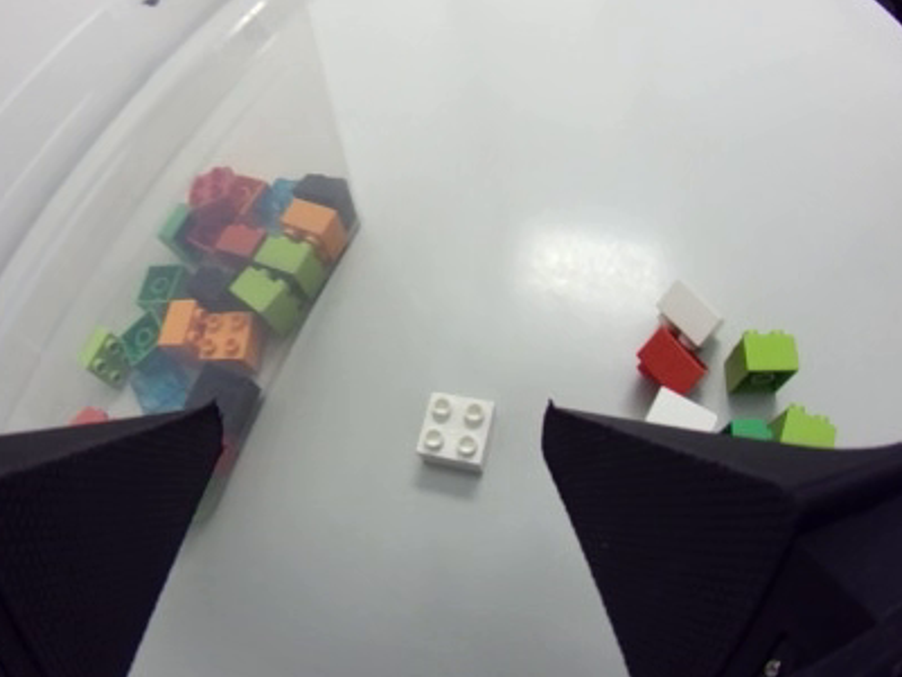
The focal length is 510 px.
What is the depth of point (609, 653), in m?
0.171
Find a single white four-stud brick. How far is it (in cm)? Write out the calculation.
Location: (456, 427)
Endpoints: (448, 463), (462, 396)
Span in pixels = √((462 - 448)² + (463 - 396)²) = 68 px
Real span ≈ 3.3 cm
Distance from the camera = focal length × real span / span in pixels = 510 × 3.3 / 68 = 24.8 cm
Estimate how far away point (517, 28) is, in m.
0.428
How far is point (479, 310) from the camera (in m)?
0.284
